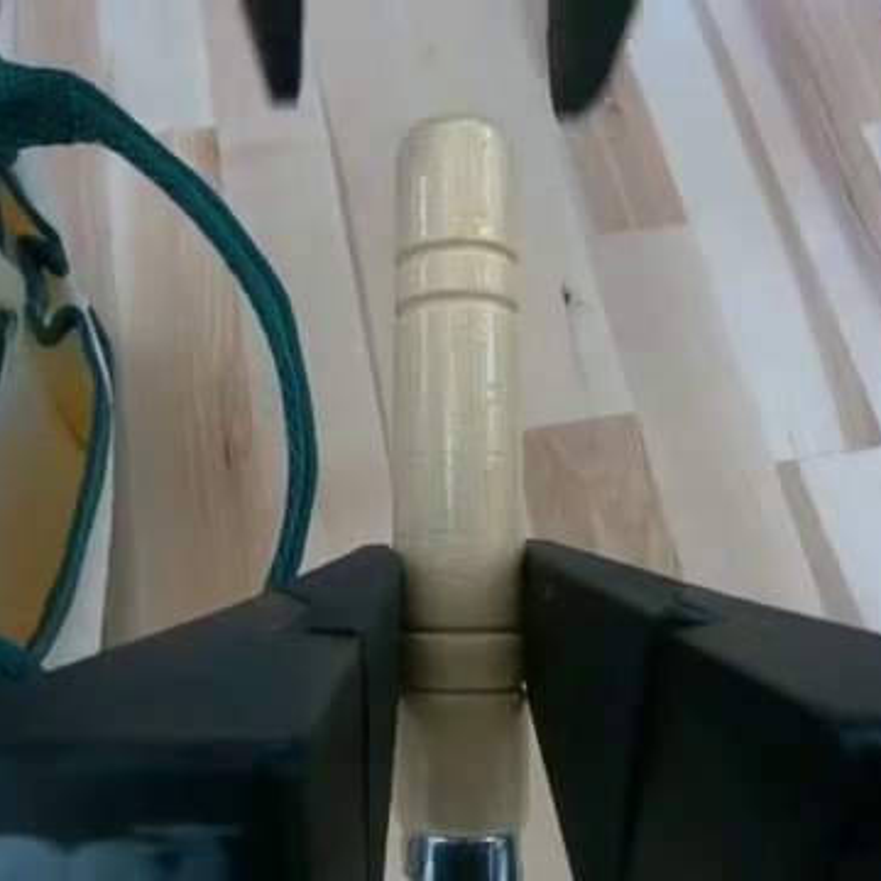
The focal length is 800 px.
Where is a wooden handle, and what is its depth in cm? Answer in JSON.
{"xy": [453, 431], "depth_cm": 10.0}
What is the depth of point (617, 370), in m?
0.29
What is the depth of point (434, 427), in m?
0.10
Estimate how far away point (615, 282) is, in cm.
30.1
